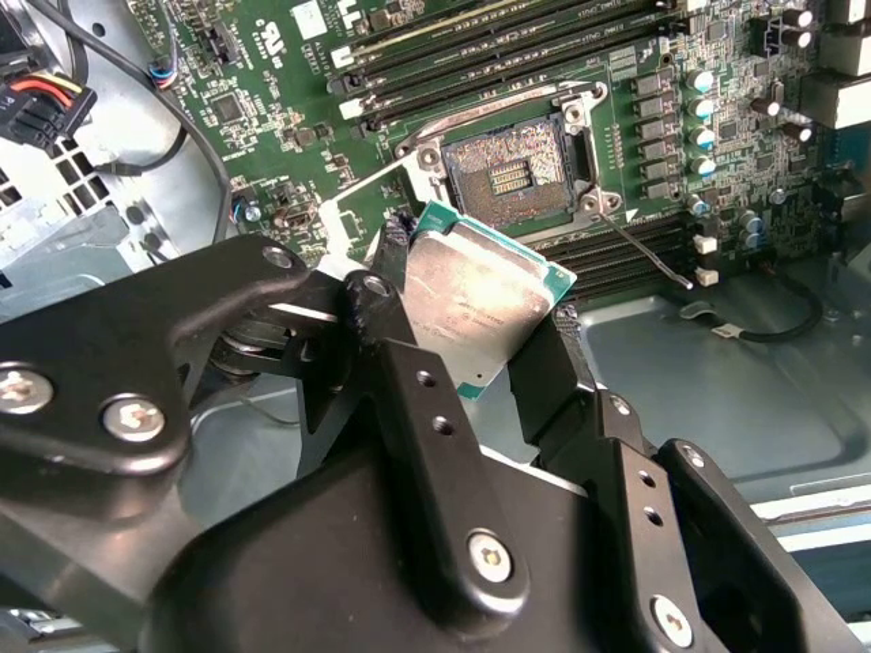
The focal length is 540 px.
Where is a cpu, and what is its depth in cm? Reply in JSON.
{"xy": [479, 291], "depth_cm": 14.3}
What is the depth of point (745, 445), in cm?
22.0
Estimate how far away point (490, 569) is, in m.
0.062
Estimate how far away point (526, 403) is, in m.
0.141
